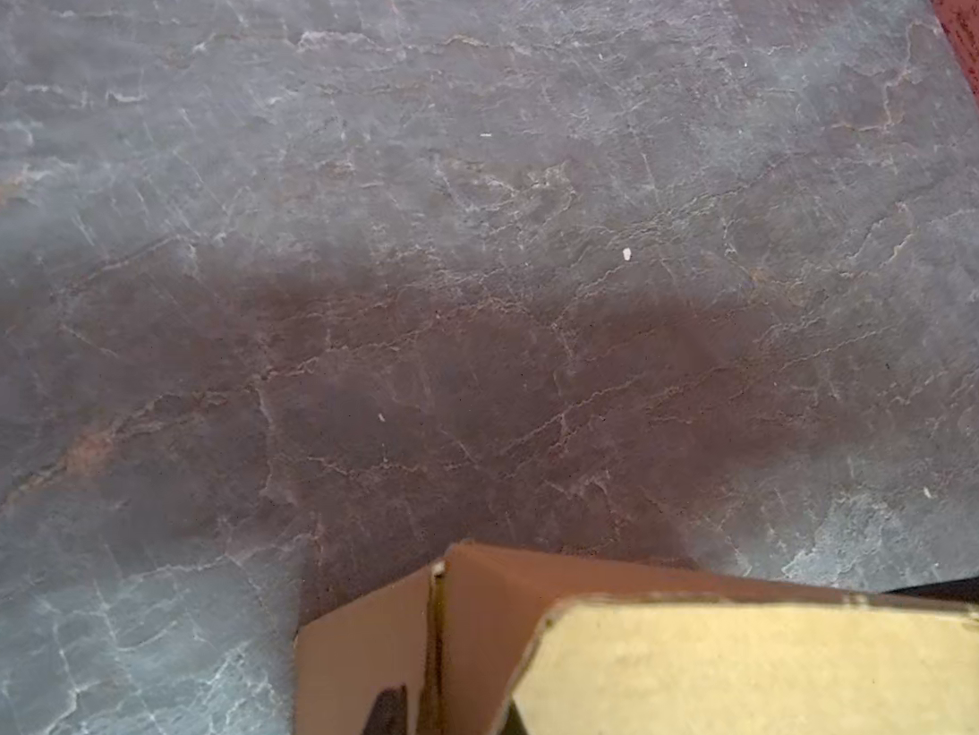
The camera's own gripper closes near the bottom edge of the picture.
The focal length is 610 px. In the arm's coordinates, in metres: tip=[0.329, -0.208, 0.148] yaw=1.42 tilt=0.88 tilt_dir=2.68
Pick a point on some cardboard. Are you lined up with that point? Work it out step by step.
Cardboard: pixel (731, 707)
Going straight down, the gripper lands at: (436, 723)
Gap right in the picture ~ 0.058 m
Gap up in the picture ~ 0.000 m
Picture right, in the arm's axes = (cos(yaw), sin(yaw)) = (cos(1.42), sin(1.42)) = (0.150, 0.989)
Picture up, in the arm's axes = (-sin(yaw), cos(yaw)) = (-0.989, 0.150)
Move = gap right * picture right + gap up * picture up = 0.058 * (0.150, 0.989) + 0.000 * (-0.989, 0.150) = (0.009, 0.057) m
Goal = tip + move = (0.329, -0.208) + (0.009, 0.057) = (0.338, -0.151) m
Length of the move = sqrt(0.009**2 + 0.057**2) = 0.058 m
Lined up (within 0.02 m)? 0.058 >= 0.02, so no
